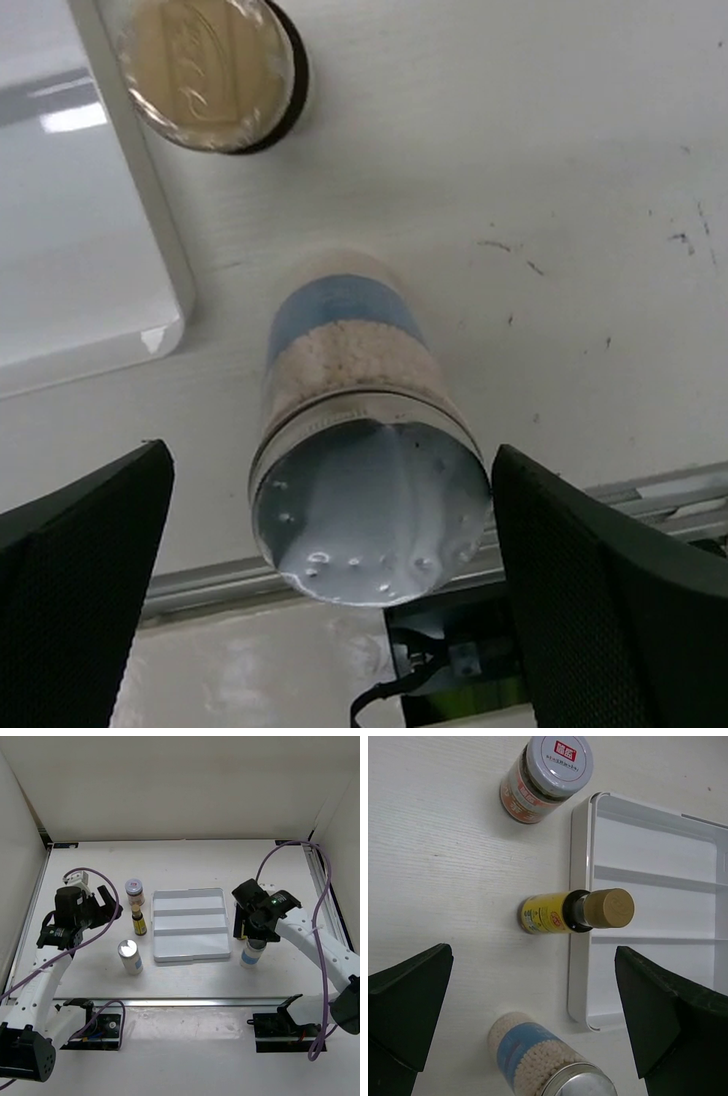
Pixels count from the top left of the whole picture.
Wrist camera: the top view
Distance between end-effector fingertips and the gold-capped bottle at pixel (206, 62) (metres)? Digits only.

0.087

